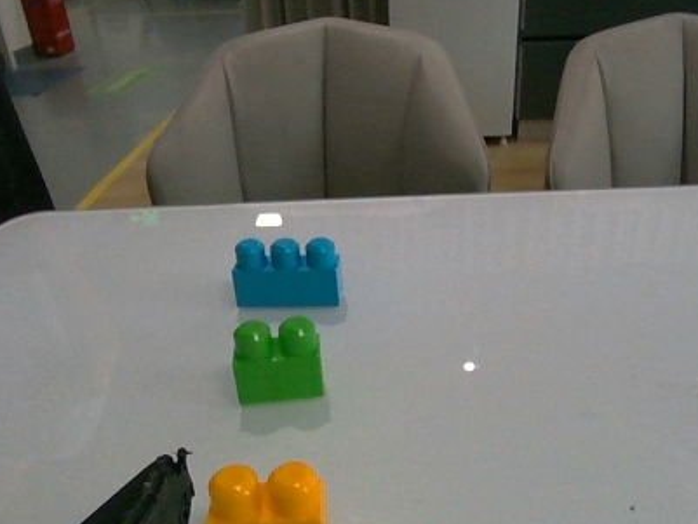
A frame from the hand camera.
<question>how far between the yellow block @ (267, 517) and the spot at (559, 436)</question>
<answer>approx. 21.3 cm</answer>
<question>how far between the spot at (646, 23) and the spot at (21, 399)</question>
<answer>approx. 96.8 cm</answer>
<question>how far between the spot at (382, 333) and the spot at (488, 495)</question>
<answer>approx. 19.9 cm</answer>
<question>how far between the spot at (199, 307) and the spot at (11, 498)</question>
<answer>approx. 24.2 cm</answer>
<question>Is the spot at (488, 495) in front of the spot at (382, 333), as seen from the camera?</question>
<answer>yes</answer>
